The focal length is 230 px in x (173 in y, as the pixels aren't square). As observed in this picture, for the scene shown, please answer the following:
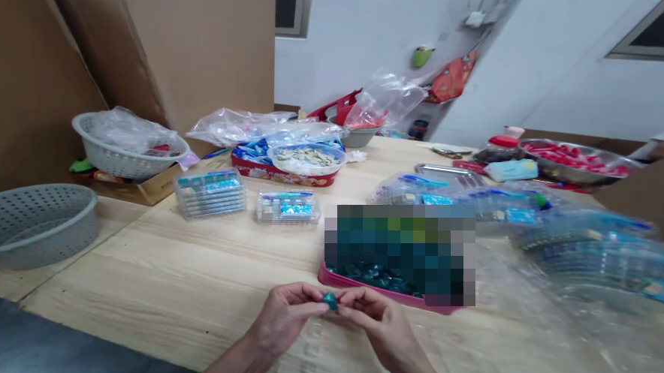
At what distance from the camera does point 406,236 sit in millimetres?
622

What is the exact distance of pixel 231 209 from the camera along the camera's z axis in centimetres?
53.6

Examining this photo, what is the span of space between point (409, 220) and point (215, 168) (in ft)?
2.028

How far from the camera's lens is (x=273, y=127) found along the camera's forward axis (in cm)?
83.3

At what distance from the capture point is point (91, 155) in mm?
413

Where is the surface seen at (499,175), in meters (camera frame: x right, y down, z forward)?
(0.572, -0.048, 0.969)

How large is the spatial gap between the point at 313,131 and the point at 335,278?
69.1 cm

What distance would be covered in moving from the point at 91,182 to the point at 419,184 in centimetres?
83.2

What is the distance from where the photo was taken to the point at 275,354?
0.845ft

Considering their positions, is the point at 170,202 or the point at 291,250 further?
the point at 170,202

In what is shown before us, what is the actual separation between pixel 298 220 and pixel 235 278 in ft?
0.709

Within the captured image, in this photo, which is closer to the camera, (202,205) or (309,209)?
(202,205)

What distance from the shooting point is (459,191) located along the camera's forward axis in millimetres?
631

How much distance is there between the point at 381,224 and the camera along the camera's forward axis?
0.616 metres

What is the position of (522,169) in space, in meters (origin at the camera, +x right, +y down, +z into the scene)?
(0.630, -0.073, 0.953)

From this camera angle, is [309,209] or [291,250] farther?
[309,209]

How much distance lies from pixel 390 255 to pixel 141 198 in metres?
0.590

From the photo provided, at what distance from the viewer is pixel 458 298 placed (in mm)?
428

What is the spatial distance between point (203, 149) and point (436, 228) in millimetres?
772

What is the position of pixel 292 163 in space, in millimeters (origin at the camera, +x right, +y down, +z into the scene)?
(-119, -87, 682)

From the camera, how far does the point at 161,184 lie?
539 millimetres
